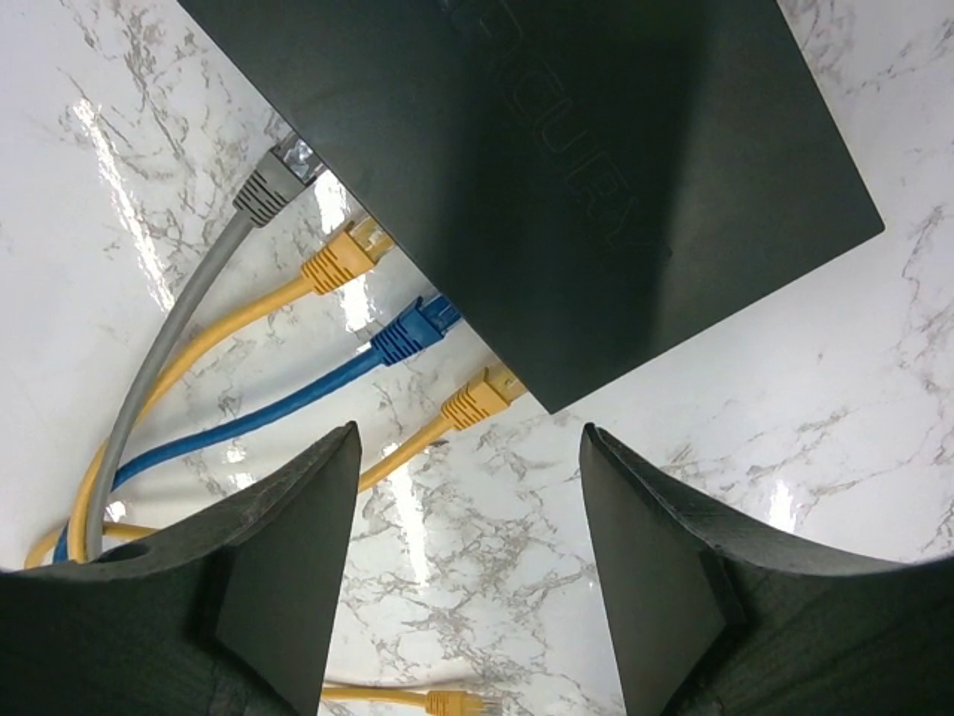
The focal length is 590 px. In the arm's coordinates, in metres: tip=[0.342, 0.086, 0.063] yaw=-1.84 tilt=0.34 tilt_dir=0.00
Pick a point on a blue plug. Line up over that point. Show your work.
Blue plug: at (415, 331)
Where the gripper would land: (482, 337)
Gap right in the picture ≈ -0.019 m
Gap up in the picture ≈ 0.010 m
Picture right, in the arm's axes = (cos(yaw), sin(yaw)) = (cos(-1.84), sin(-1.84)) = (-0.266, -0.964)
Picture up, in the arm's axes = (-sin(yaw), cos(yaw)) = (0.964, -0.266)
Move = gap right × picture right + gap up × picture up = -0.019 × (-0.266, -0.964) + 0.010 × (0.964, -0.266) = (0.015, 0.016) m
Goal = tip + move = (0.342, 0.086) + (0.015, 0.016) = (0.357, 0.102) m
Length of the move = √(0.015² + 0.016²) = 0.022 m
Lined up before moving (within 0.02 m)? 0.022 ≥ 0.02, so no
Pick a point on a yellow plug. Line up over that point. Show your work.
Yellow plug: at (346, 257)
Where the gripper would land: (482, 337)
Gap right in the picture ≈ -0.037 m
Gap up in the picture ≈ 0.034 m
Picture right, in the arm's axes = (cos(yaw), sin(yaw)) = (cos(-1.84), sin(-1.84)) = (-0.266, -0.964)
Picture up, in the arm's axes = (-sin(yaw), cos(yaw)) = (0.964, -0.266)
Move = gap right × picture right + gap up × picture up = -0.037 × (-0.266, -0.964) + 0.034 × (0.964, -0.266) = (0.043, 0.027) m
Goal = tip + move = (0.342, 0.086) + (0.043, 0.027) = (0.385, 0.113) m
Length of the move = √(0.043² + 0.027²) = 0.051 m
Lined up before moving (within 0.02 m)? 0.051 ≥ 0.02, so no
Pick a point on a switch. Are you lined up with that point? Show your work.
Switch: at (596, 149)
Where the gripper would land: (482, 337)
Gap right in the picture ≈ 0.029 m
Gap up in the picture ≈ 0.067 m
Picture right, in the arm's axes = (cos(yaw), sin(yaw)) = (cos(-1.84), sin(-1.84)) = (-0.266, -0.964)
Picture up, in the arm's axes = (-sin(yaw), cos(yaw)) = (0.964, -0.266)
Move = gap right × picture right + gap up × picture up = 0.029 × (-0.266, -0.964) + 0.067 × (0.964, -0.266) = (0.057, -0.046) m
Goal = tip + move = (0.342, 0.086) + (0.057, -0.046) = (0.399, 0.040) m
Length of the move = √(0.057² + (-0.046)²) = 0.073 m
Lined up (within 0.02 m)? 0.073 ≥ 0.02, so no
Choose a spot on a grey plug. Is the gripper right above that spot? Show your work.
Grey plug: at (269, 187)
Where the gripper would land: (482, 337)
Gap right in the picture ≈ -0.057 m
Gap up in the picture ≈ 0.054 m
Picture right, in the arm's axes = (cos(yaw), sin(yaw)) = (cos(-1.84), sin(-1.84)) = (-0.266, -0.964)
Picture up, in the arm's axes = (-sin(yaw), cos(yaw)) = (0.964, -0.266)
Move = gap right × picture right + gap up × picture up = -0.057 × (-0.266, -0.964) + 0.054 × (0.964, -0.266) = (0.067, 0.041) m
Goal = tip + move = (0.342, 0.086) + (0.067, 0.041) = (0.409, 0.127) m
Length of the move = √(0.067² + 0.041²) = 0.079 m
Lined up (within 0.02 m)? 0.079 ≥ 0.02, so no
